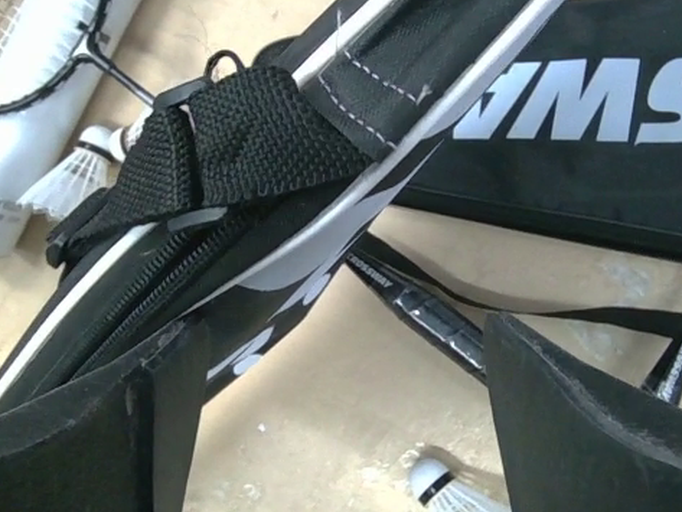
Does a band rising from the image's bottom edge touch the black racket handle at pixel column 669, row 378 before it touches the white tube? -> yes
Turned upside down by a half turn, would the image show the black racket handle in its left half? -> yes
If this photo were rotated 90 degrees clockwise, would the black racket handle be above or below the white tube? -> below
